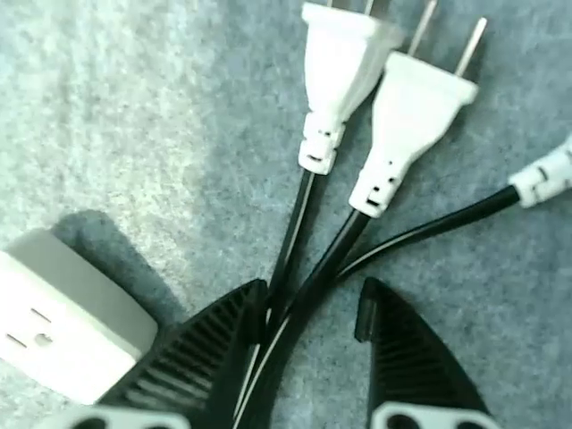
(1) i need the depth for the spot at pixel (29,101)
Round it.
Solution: 12 cm
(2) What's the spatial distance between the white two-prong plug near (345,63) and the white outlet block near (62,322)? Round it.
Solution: 10 cm
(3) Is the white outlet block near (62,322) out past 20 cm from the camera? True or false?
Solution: False
